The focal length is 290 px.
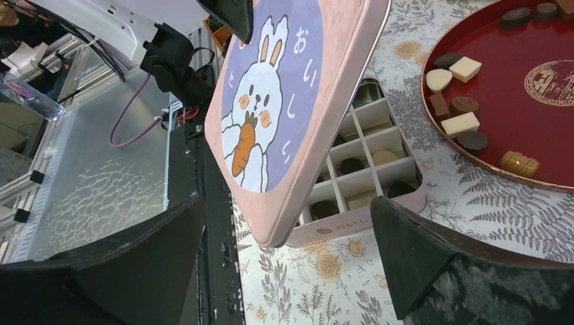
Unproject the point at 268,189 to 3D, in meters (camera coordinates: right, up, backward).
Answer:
(-0.015, -0.016, -0.202)

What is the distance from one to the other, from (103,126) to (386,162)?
2.263 feet

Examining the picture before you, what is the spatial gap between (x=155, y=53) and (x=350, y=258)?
1.412 feet

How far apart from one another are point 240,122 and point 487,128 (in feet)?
0.950

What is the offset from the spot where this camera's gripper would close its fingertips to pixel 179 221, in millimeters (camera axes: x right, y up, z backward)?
(-43, -4, 33)

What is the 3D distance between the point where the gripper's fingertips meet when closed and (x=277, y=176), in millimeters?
45

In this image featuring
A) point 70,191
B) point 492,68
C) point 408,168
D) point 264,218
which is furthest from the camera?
point 70,191

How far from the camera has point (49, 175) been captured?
70.4cm

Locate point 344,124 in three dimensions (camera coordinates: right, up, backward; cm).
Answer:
(7.1, 5.4, -38.2)

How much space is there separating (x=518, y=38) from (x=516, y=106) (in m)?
0.117

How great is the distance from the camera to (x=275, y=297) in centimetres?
34.5

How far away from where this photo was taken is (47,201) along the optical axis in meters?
0.644

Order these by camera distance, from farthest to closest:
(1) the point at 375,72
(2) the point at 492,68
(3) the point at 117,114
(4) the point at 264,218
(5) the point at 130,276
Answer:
(3) the point at 117,114
(1) the point at 375,72
(2) the point at 492,68
(4) the point at 264,218
(5) the point at 130,276

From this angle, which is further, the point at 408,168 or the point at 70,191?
the point at 70,191

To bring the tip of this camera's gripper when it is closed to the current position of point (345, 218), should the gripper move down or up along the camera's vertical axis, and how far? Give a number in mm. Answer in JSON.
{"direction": "down", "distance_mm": 38}

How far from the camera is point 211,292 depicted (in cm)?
37.9

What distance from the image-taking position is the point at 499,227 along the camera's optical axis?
11.51 inches

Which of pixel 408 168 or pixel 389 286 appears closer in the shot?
pixel 389 286

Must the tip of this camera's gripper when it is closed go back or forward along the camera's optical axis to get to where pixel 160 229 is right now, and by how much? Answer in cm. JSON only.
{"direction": "back", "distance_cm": 5.0}

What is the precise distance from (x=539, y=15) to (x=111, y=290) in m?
0.539

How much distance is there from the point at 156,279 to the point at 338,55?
0.122 metres

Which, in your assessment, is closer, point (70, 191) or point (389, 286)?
point (389, 286)

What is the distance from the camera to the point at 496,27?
0.410 metres

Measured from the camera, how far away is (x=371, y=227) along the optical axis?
343mm

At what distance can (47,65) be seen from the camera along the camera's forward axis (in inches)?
45.02

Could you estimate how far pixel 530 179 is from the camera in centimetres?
28.1

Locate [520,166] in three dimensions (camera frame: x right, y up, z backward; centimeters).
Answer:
(23.6, 0.0, -29.6)
